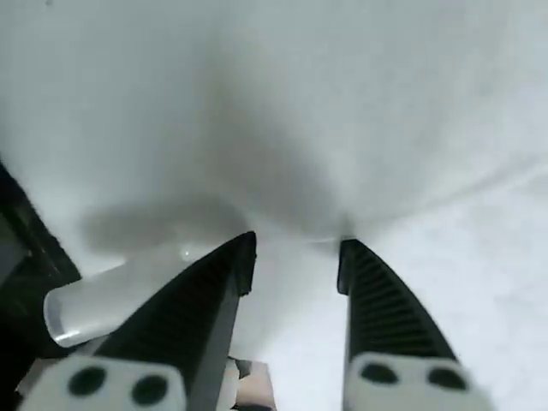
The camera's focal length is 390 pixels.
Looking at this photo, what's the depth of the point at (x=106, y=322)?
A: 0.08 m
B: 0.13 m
B: 0.13 m
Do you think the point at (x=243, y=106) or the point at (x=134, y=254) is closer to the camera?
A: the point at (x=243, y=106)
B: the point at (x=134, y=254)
A: the point at (x=243, y=106)
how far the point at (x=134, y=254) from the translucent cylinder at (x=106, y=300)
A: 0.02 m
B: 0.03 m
A: 0.02 m
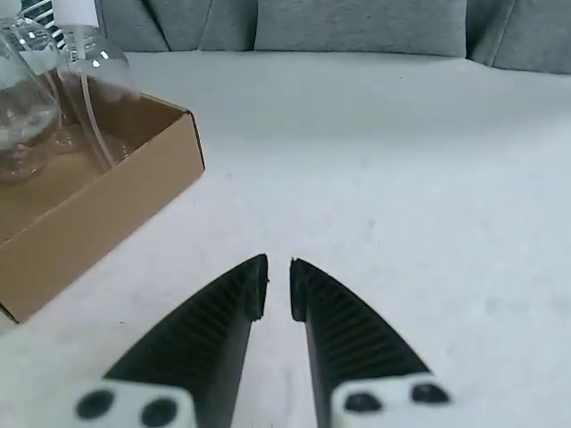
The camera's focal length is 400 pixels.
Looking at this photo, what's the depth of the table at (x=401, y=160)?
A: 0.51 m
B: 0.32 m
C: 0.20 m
B: 0.32 m
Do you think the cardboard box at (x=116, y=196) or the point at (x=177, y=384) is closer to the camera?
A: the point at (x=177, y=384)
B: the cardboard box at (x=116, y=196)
A: the point at (x=177, y=384)
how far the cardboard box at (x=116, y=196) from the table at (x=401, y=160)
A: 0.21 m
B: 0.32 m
A: 0.21 m
